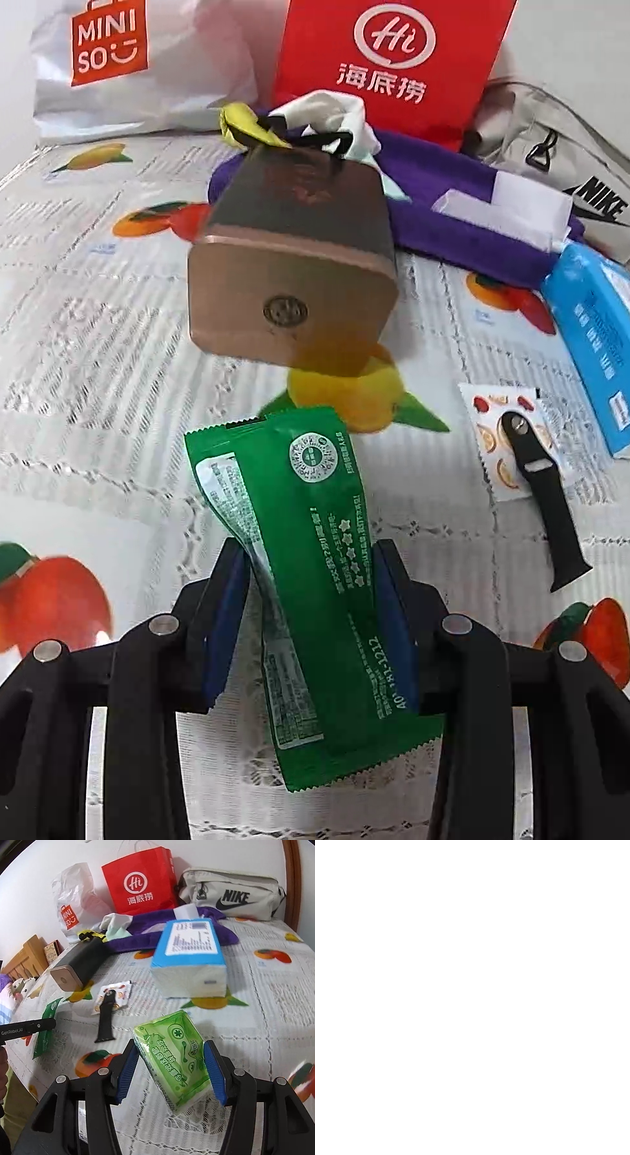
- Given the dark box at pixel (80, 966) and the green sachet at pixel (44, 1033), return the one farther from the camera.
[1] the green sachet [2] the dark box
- [2]
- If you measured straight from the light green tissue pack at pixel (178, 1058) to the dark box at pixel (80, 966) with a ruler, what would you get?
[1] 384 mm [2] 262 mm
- [2]
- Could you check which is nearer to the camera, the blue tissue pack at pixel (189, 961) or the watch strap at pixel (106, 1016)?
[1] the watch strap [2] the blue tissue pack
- [2]
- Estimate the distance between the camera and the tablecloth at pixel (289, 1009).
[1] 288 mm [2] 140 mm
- [2]
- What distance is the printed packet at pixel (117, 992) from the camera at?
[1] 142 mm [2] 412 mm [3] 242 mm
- [3]
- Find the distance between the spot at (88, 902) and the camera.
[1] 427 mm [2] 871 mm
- [1]
